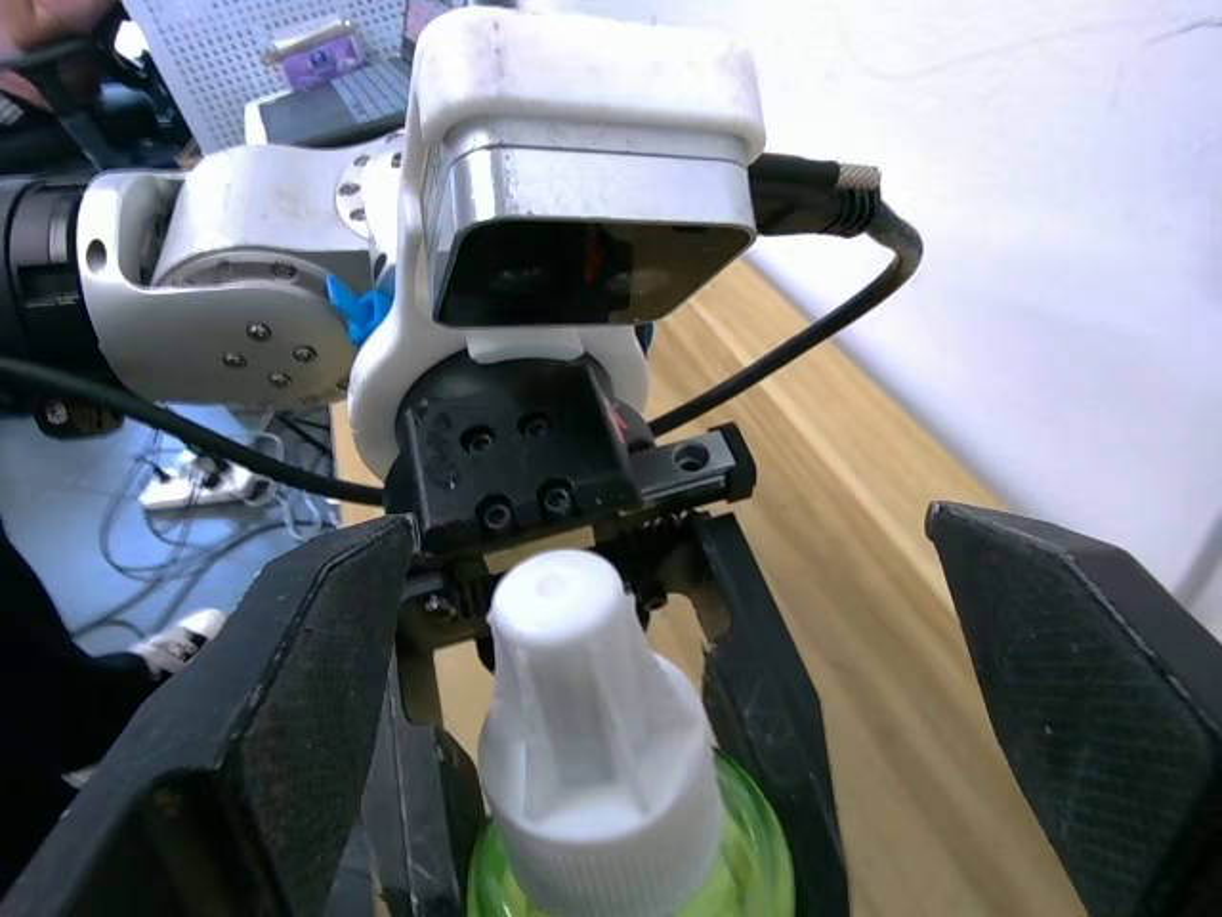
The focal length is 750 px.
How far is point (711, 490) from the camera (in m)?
0.14
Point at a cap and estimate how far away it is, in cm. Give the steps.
Position in the image: (575, 705)
Opposite edges: (482, 733), (709, 733)
Size in the image = 709 - 482 = 227 px
Physical size: about 2.9 cm
Distance from the camera = focal length * physical size / size in the image = 750 * 2.9 / 227 = 9.6 cm
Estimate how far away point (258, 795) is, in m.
0.06
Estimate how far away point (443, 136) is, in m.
0.09
